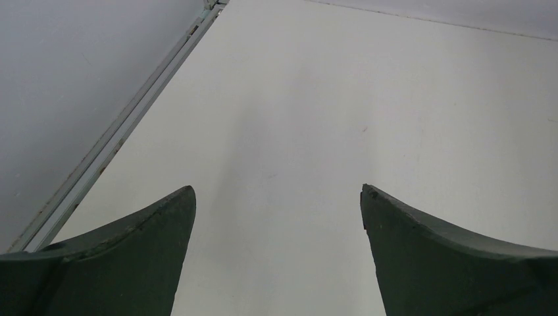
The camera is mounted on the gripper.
How far is pixel (367,132) from me, looking through this camera? Tell me briefly.
From the lens, pixel (367,132) is about 31.0 cm away.
In this photo, does pixel (526,65) lie less than 20 cm from the point the shot was taken from? Reply YES or NO.
NO
farther from camera: pixel (36,57) than pixel (106,251)? Reply YES or NO.
YES
Tell me the distance from the camera to pixel (137,214). Use a full sentence.
Seen from the camera, pixel (137,214) lies at a depth of 10.3 cm.
From this vantage point, how far off is pixel (85,119)? Tell me briefly.
From the lens, pixel (85,119) is about 31.7 cm away.
Would you say pixel (487,75) sits under 20 cm away from the camera? Reply YES or NO.
NO
Next, the distance between pixel (36,57) and pixel (487,75). Use a full sentence.
A string stretched from pixel (36,57) to pixel (487,75) would measure 50.6 cm.
